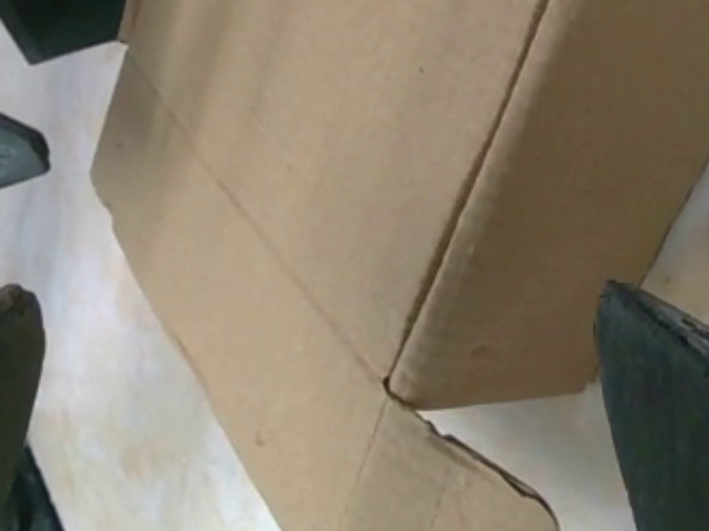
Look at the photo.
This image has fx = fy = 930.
* **true distance the spot at pixel 594,210 to the spot at pixel 322,350:** 6 cm
* **true distance the spot at pixel 553,360 to the spot at pixel 288,240:** 6 cm
* **true distance the spot at pixel 363,86 to the spot at pixel 131,525:** 29 cm
* **closer to camera (the spot at pixel 131,525 vs the spot at pixel 594,210):** the spot at pixel 594,210
* **measured depth of the spot at pixel 322,350:** 19 cm
* **lens-to-spot at pixel 288,240 distance:** 20 cm
